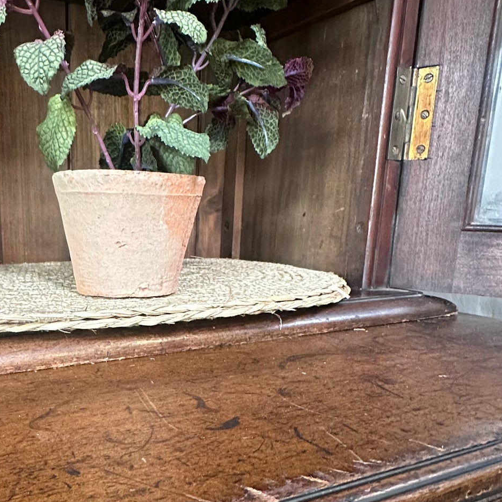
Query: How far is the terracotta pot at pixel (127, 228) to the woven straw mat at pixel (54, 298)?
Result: ~0.067 metres
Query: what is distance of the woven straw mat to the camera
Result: The camera is 0.442 metres from the woven straw mat.
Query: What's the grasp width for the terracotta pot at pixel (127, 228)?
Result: Probably around 0.084 metres.
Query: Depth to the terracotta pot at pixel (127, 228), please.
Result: Close to 0.431 metres.
